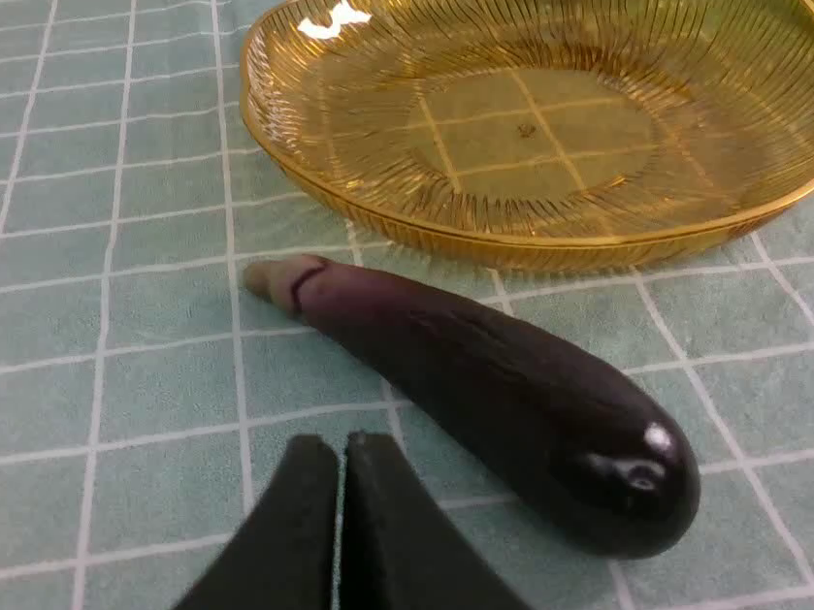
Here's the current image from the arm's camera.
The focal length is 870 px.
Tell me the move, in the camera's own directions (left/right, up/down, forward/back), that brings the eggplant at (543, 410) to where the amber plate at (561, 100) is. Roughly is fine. Right by 5 cm, then up by 12 cm, then forward by 17 cm.
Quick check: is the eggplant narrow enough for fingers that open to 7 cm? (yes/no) Yes.
